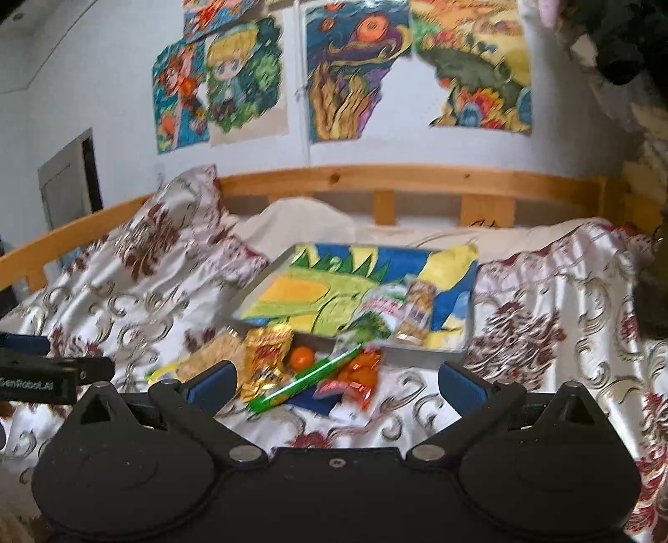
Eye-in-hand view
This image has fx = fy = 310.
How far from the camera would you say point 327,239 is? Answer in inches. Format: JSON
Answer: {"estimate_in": 24.7}
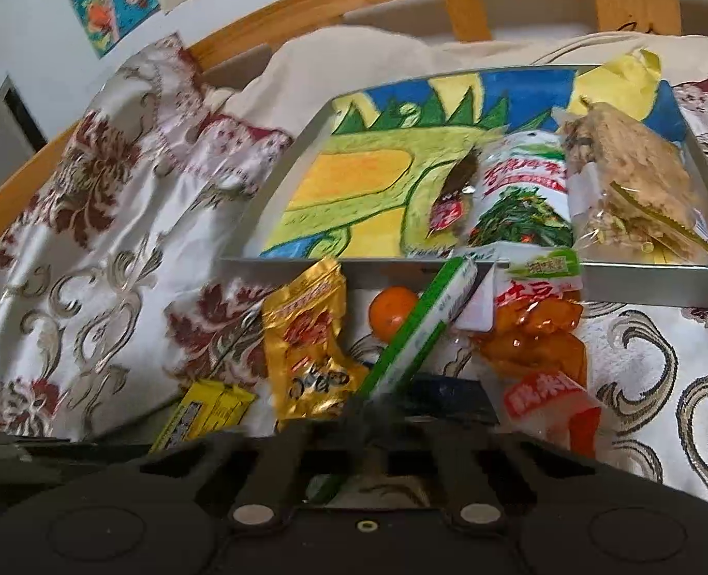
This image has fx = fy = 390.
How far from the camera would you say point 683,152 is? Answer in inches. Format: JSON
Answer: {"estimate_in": 7.3}
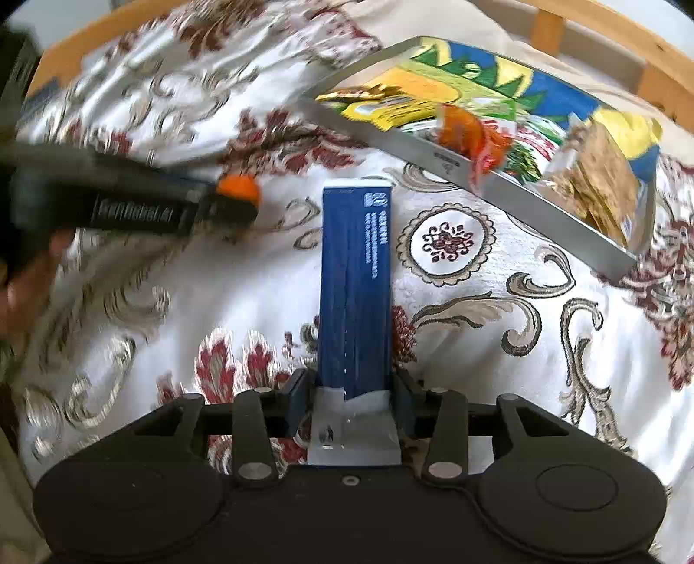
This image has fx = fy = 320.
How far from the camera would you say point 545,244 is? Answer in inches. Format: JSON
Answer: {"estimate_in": 8.1}
